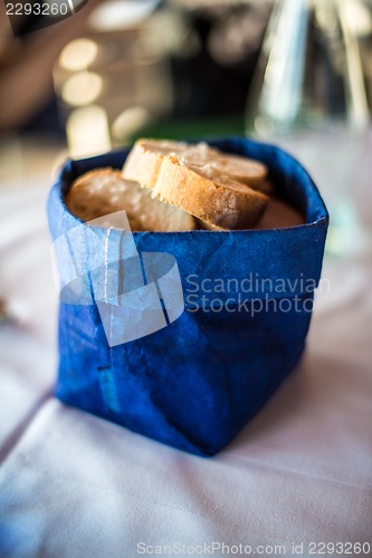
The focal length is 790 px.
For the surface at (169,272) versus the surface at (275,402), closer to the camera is the surface at (169,272).
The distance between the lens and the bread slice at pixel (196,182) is 43.0 centimetres.
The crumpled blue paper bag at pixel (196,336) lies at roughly 40.7 centimetres from the camera.
